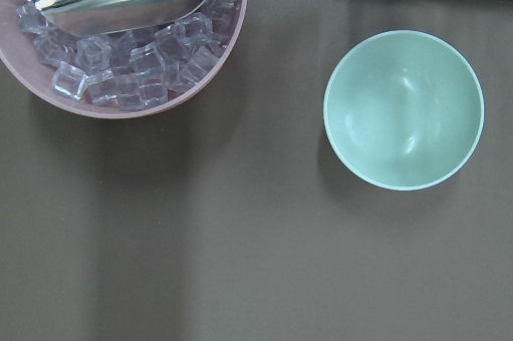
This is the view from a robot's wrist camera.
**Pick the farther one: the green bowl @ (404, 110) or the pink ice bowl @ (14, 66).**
The green bowl.

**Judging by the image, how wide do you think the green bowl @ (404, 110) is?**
About 13.5 cm.

